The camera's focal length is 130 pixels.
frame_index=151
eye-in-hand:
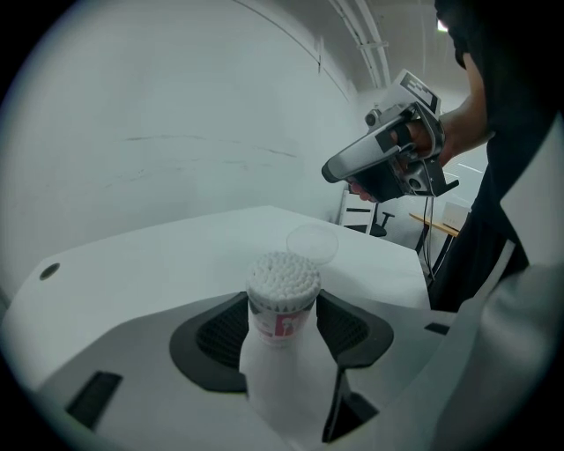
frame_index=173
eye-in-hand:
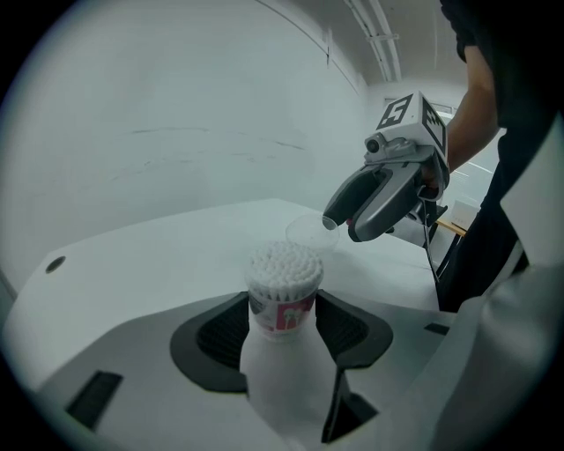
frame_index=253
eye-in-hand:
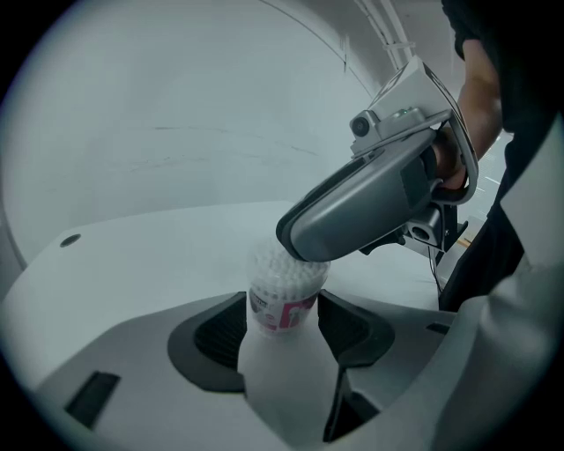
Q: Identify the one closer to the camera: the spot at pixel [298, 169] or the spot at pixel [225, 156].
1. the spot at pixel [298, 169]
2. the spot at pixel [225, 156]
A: 2
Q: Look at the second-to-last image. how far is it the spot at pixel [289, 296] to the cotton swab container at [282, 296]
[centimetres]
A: 0.3 centimeters
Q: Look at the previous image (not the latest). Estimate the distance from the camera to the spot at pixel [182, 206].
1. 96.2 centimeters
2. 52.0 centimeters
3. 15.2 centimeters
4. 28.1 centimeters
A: 2
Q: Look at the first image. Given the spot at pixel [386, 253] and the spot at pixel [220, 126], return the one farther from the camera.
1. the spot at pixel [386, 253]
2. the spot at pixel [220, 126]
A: 2
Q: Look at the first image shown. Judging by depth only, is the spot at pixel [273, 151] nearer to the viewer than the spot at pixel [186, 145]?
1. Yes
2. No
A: 2
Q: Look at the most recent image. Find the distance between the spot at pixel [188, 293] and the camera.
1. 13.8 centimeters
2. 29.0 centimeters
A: 1
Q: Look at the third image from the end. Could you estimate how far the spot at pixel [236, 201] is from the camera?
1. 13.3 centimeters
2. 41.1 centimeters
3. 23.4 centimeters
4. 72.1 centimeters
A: 4
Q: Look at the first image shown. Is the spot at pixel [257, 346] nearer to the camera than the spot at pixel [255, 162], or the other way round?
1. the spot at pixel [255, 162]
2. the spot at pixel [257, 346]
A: 2
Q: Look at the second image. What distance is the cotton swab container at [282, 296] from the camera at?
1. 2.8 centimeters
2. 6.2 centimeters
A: 2
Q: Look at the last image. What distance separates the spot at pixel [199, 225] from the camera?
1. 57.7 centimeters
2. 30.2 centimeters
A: 2
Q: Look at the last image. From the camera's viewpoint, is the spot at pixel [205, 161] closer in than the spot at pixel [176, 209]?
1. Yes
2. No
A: 2
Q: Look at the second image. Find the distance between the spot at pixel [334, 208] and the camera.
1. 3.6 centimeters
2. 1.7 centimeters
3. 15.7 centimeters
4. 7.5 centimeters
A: 3
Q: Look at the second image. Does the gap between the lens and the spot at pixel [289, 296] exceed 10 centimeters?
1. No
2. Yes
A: 1
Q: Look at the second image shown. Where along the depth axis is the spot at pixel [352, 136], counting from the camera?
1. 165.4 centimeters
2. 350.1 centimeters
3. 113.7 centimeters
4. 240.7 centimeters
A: 3
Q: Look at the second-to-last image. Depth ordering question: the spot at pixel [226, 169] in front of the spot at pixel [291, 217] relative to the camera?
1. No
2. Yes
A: 1
